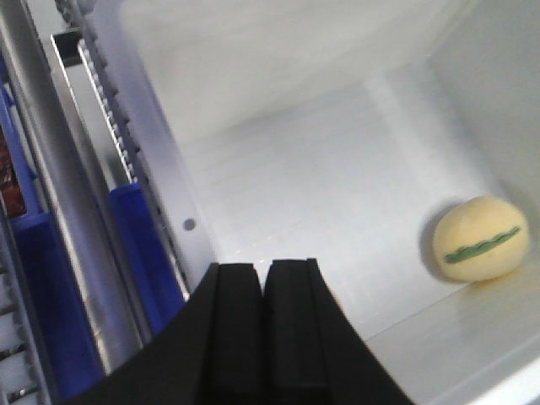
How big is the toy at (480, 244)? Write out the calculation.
True size ≈ 7.7 cm
Endpoints: (472, 199), (488, 280)
Apparent size = sqrt((488 - 472)^2 + (280 - 199)^2) = 83 px
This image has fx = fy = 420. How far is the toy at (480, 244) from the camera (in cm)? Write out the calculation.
Depth = focal length * true size / apparent size = 420 * 7.7 / 83 = 39.0 cm
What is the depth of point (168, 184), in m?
0.222
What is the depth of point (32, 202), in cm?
76.0
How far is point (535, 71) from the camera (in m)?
0.394
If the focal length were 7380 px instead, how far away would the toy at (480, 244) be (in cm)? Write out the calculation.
Depth = focal length * true size / apparent size = 7380 * 7.7 / 83 = 684.7 cm
